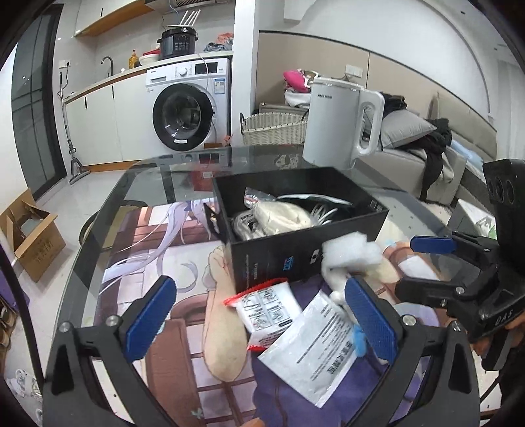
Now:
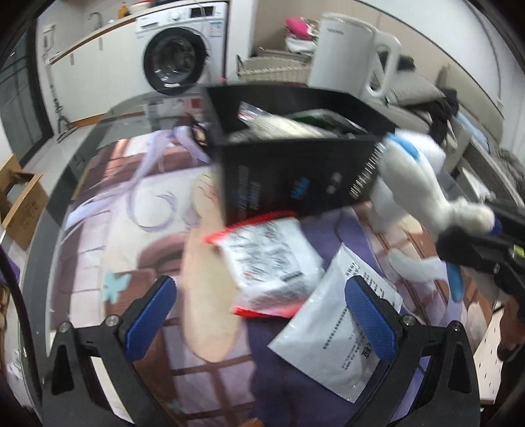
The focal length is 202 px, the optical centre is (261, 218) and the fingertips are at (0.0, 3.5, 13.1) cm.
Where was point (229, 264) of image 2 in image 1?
[243, 319]
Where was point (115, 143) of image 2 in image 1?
[139, 210]
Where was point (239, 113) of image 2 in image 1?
[243, 199]
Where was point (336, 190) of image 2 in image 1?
[318, 260]
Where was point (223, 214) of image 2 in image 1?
[233, 281]
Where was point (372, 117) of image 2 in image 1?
[352, 190]
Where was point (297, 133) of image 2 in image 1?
[288, 220]
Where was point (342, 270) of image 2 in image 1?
[317, 309]
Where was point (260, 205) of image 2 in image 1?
[261, 276]
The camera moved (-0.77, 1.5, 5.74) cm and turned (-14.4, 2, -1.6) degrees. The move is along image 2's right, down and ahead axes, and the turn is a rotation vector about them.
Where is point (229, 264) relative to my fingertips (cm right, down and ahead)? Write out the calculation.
In image 1: (243, 319)
Lens distortion: small
With the camera's turn undone = (243, 319) rotated by (14.4, -2, 1.6) degrees = (236, 261)
Disparity in x = 236 - 229 = 7 px, too small to triangulate
Estimated depth ≈ 10.8 cm
Right of the camera = (x - centre x) * depth / focal length = (229 - 261) * 10.8 / 202 = -1.7 cm
Down from the camera = (y - centre y) * depth / focal length = (264 - 218) * 10.8 / 202 = 2.5 cm
From the fingertips = (right, down, depth) - fingertips = (-1.7, 2.5, 10.8) - (0.0, 3.5, 13.1) = (-1.7, -1.0, -2.3) cm
Would the fingertips close on that exact spot? maybe
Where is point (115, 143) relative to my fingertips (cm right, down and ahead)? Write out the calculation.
In image 1: (139, 210)
Lens distortion: too large to triangulate
Estimated depth ≈ 22.0 cm
Right of the camera ≈ -21.1 cm
Down from the camera ≈ -10.8 cm
From the fingertips = (right, down, depth) - fingertips = (-21.1, -10.8, 22.0) - (0.0, 3.5, 13.1) = (-21.1, -14.3, 8.9) cm
Would the fingertips close on that exact spot? no
